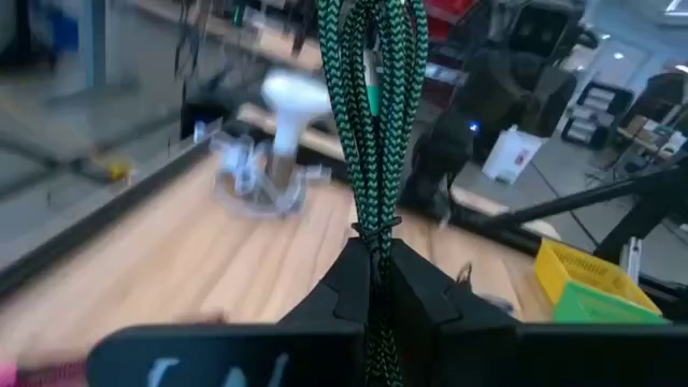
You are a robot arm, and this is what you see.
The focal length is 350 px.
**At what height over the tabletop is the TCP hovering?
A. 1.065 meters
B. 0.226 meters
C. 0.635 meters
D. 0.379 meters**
B.

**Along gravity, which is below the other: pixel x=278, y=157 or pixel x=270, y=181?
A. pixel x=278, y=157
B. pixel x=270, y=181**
B.

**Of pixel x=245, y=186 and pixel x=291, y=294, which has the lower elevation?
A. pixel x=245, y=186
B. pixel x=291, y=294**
B.

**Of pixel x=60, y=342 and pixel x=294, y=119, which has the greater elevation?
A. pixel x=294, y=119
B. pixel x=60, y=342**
A.

